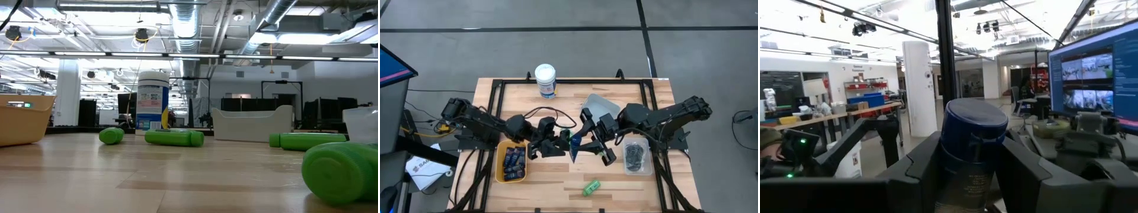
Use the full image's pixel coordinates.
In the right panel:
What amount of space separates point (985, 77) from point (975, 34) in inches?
47.18

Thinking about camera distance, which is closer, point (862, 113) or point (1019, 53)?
point (862, 113)

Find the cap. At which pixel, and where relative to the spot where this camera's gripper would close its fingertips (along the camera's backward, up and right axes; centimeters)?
[971,129], offset (2.7, 0.9, -0.1)

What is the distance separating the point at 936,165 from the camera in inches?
3.29

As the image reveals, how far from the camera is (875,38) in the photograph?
489.0cm

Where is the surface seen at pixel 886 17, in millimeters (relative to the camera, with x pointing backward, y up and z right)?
(-3833, 1809, -1268)

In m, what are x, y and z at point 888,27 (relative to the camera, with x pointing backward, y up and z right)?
(-3.933, 1.636, -1.264)

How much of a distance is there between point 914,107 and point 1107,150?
489.8 cm

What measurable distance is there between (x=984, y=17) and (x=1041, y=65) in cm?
196.4

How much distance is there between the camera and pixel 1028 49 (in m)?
5.229

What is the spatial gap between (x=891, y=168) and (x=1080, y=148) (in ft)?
0.854

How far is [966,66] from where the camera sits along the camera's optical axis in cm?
551.1

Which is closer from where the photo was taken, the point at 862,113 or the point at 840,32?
the point at 862,113

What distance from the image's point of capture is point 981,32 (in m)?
5.057

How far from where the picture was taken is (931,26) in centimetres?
461.3

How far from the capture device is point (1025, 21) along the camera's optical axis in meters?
4.978

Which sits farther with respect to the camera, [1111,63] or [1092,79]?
[1092,79]

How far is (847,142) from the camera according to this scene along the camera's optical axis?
20.54 inches
